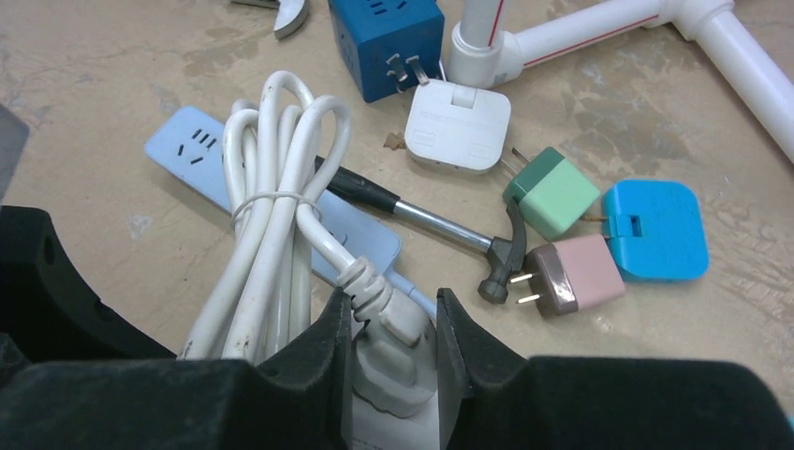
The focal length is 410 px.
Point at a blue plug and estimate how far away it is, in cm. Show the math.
Position in the image: (652, 210)
Edge pixels: (603, 230), (703, 230)
Size in pixels = 703 - 603 = 100 px
True size ~ 6.0 cm
Depth = focal length * true size / size in pixels = 410 * 6.0 / 100 = 24.6 cm
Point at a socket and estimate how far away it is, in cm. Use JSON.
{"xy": [183, 147], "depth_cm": 25.7}
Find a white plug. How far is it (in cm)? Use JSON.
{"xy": [395, 382], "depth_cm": 13.3}
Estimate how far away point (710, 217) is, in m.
0.270
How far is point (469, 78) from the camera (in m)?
0.271
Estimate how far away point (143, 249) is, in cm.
25.9
